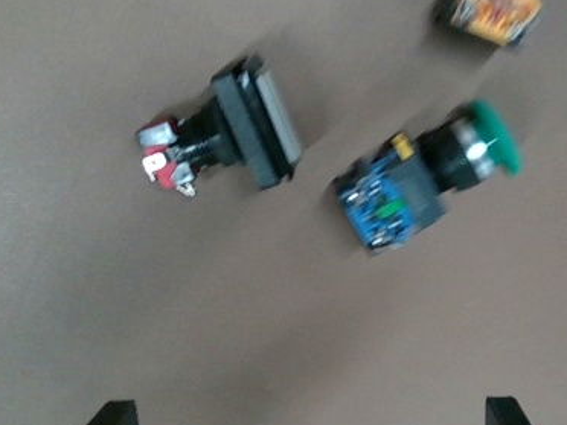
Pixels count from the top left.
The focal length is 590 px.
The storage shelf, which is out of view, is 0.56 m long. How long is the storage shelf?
The storage shelf is 0.56 m long.
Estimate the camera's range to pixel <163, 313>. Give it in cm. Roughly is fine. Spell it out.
Twenty-nine centimetres
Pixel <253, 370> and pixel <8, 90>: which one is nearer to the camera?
Pixel <8, 90>
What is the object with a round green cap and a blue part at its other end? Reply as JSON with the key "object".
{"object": "push button"}
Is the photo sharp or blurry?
Slightly blurry
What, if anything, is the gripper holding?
Nothing
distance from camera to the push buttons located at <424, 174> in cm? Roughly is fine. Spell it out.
Twenty-four centimetres
